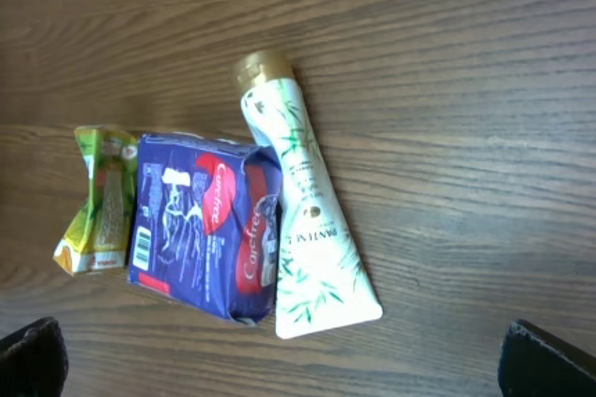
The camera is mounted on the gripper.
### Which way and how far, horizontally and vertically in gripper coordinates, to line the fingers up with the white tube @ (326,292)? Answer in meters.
0.031 meters to the right, then 0.132 meters down

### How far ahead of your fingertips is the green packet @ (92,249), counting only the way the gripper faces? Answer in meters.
about 0.261 meters

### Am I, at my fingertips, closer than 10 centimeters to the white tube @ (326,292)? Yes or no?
no

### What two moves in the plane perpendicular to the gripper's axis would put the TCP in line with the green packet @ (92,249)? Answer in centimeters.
16.8 centimeters to the left, then 15.0 centimeters down

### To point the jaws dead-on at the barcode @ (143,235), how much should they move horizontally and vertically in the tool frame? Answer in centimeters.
11.1 centimeters to the left, then 11.9 centimeters down

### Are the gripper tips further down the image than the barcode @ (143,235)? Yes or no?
yes

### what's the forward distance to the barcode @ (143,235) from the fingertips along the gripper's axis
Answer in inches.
about 9.2 inches

